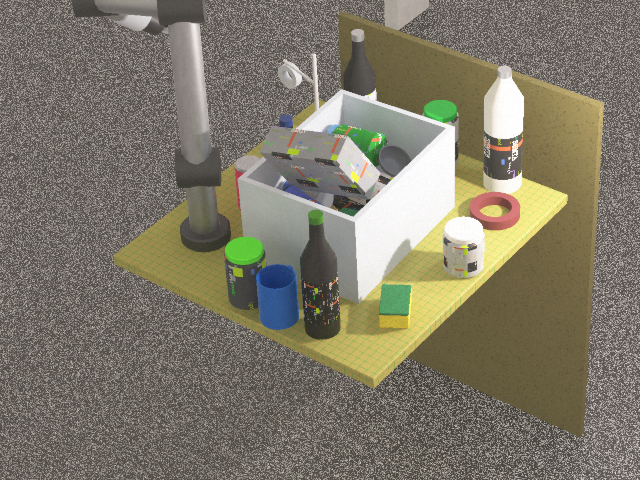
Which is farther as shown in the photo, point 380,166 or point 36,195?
point 36,195

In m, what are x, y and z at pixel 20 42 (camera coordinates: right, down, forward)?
(-1.077, -0.710, 6.310)

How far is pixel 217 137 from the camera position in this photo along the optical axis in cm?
577.8

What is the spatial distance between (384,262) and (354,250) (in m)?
0.146

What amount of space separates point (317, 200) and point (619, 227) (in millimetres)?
1738

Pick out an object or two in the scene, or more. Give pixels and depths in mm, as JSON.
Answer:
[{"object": "mug", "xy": [277, 296], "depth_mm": 3639}]

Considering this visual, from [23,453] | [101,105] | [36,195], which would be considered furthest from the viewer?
[101,105]

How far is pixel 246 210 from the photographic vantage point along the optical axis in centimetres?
379.6

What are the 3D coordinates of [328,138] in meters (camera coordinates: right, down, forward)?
(0.018, -0.211, 3.658)

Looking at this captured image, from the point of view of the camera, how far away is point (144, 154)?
5.722 meters

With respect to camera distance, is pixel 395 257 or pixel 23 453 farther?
pixel 23 453

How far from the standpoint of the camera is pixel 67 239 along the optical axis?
5385 mm

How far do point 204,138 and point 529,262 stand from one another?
1.019 meters

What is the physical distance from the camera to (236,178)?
3.976 m

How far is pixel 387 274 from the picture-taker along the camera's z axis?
382.2 cm

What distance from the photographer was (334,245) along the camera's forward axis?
3691mm

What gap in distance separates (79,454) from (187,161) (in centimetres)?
118.2

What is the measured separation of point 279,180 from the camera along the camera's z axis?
3878mm
